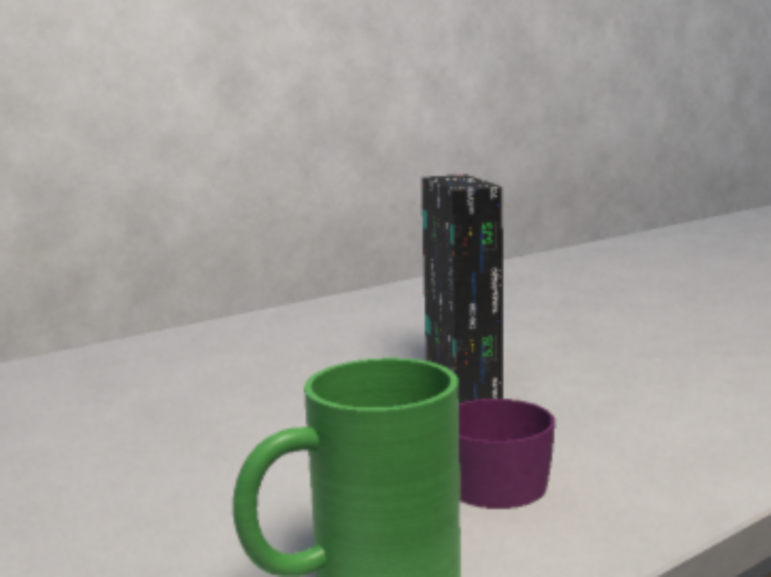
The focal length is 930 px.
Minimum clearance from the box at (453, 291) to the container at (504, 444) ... 8.9 cm
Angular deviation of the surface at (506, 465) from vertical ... 5°
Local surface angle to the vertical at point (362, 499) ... 0°
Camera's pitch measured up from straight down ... 76°
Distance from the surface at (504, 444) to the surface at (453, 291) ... 15.9 cm
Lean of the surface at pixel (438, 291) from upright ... 0°
